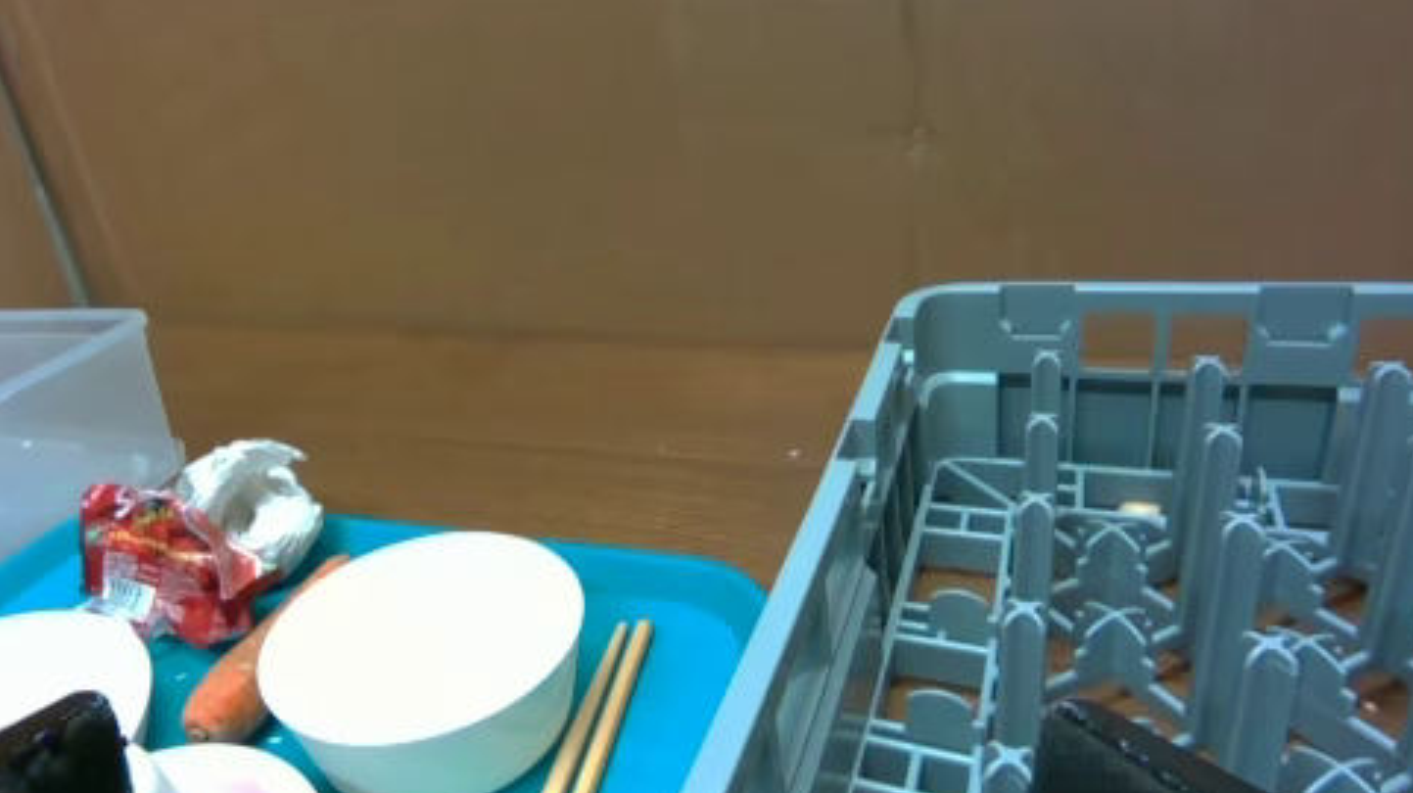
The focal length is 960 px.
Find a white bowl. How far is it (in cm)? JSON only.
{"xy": [418, 662], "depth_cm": 34.5}
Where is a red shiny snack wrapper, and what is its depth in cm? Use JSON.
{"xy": [168, 580], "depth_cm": 45.5}
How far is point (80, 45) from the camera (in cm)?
84.4
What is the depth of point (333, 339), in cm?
82.5
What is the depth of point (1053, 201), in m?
0.542
